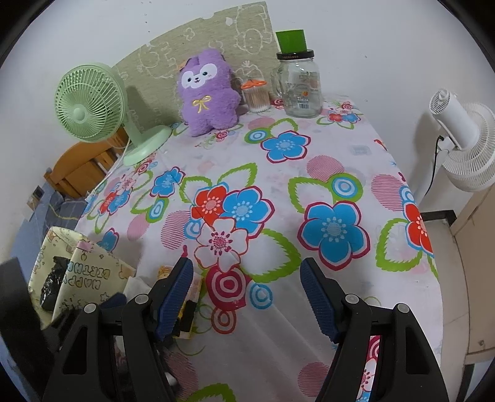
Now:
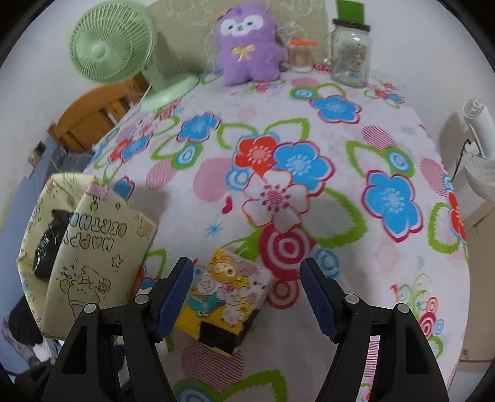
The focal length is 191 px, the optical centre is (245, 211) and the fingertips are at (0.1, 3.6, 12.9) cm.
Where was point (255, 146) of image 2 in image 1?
[208, 197]
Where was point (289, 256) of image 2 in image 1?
[229, 291]
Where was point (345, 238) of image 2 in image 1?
[279, 273]
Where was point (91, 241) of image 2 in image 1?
[83, 282]
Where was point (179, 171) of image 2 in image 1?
[151, 224]
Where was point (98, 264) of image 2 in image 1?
[89, 299]
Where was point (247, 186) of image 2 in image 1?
[199, 235]
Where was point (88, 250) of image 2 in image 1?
[82, 288]
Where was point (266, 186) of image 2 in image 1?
[213, 233]
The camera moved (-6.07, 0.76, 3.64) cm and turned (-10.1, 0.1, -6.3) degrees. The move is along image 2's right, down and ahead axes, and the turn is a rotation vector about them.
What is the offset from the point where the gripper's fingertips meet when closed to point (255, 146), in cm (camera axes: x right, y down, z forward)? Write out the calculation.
Match in image 1: (208, 197)
Lens distortion: small
Corrected for the turn = (208, 197) rotated by (10.1, -0.1, 6.3) degrees = (210, 158)
Disparity in x = 210 - 255 = -45 px
Pixels from centre = 210 - 245 = -35 px
Depth = (focal length * move right - pixels from centre * move ahead) / disparity = (191 * (-6.07) - (-35) * 3.64) / (-45) = (-1159.37 - (-127.4)) / (-45) = -1031.97 / (-45) = 22.9 cm
Right of the camera ≈ 1.1 cm
Down from the camera ≈ -8.2 cm
From the fingertips = (right, down, depth) - fingertips = (1.1, -8.2, 22.9) - (0.1, 3.6, 12.9) = (1.0, -11.8, 10.0) cm
Would closing now pinch that exact spot? no
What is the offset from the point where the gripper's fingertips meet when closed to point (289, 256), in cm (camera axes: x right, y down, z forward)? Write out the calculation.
Match in image 1: (229, 291)
Lens distortion: small
Corrected for the turn = (229, 291) rotated by (10.1, -0.1, 6.3) degrees = (223, 252)
Disparity in x = 223 - 289 = -66 px
Pixels from centre = 223 - 245 = -22 px
Depth = (focal length * move right - pixels from centre * move ahead) / disparity = (191 * (-6.07) - (-22) * 3.64) / (-66) = (-1159.37 - (-80.08)) / (-66) = -1079.29 / (-66) = 16.4 cm
Right of the camera ≈ 3.9 cm
Down from the camera ≈ 4.0 cm
From the fingertips = (right, down, depth) - fingertips = (3.9, 4.0, 16.4) - (0.1, 3.6, 12.9) = (3.8, 0.4, 3.5) cm
Would closing now pinch that exact spot? no
